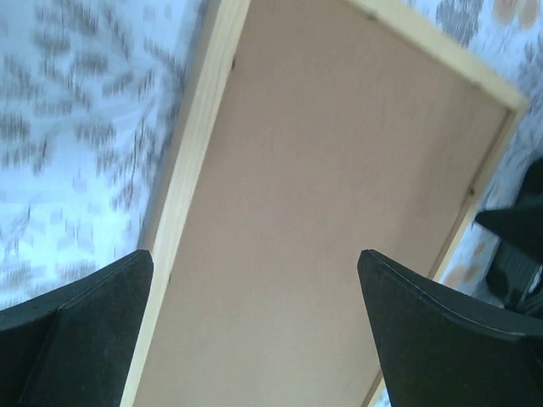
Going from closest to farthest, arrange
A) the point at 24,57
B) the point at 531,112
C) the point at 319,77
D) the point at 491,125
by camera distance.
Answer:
the point at 24,57, the point at 319,77, the point at 491,125, the point at 531,112

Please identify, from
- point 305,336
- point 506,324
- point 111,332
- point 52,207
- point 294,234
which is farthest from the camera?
point 305,336

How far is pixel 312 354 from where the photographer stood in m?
0.352

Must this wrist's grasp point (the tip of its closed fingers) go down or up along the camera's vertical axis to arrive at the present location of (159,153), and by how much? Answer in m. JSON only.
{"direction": "up", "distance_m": 0.048}

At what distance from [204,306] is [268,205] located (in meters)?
0.086

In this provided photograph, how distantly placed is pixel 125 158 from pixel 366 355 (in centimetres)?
34.2

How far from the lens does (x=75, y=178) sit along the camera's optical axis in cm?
18.2

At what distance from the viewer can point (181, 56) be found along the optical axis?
18.7cm

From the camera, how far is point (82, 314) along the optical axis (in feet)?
0.293

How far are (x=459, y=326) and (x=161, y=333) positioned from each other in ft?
0.715

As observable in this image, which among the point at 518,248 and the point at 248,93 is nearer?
the point at 248,93

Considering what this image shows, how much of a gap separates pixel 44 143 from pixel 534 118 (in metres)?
0.474

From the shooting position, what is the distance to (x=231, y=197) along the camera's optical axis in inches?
9.36

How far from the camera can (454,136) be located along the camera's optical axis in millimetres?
331

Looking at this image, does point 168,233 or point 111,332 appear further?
point 168,233

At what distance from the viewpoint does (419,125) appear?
0.985 ft

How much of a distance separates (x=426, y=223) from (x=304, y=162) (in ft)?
0.582

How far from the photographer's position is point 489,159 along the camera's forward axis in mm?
376

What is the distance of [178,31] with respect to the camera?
0.182 meters

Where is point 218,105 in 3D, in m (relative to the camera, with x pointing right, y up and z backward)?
(-0.030, 0.054, -0.202)

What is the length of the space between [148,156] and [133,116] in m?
0.023

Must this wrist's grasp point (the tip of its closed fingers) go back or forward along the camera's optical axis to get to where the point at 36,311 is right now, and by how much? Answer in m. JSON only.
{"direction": "back", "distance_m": 0.068}

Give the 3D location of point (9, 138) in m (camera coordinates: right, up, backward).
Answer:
(-0.119, 0.029, -0.161)

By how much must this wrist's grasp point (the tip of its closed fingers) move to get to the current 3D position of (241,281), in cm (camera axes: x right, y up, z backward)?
(-1.7, -3.7, -12.1)

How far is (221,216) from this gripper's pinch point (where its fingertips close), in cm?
9.5

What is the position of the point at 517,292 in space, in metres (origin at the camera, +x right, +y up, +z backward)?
(0.329, -0.120, -0.490)

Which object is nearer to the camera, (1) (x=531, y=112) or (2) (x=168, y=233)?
(2) (x=168, y=233)
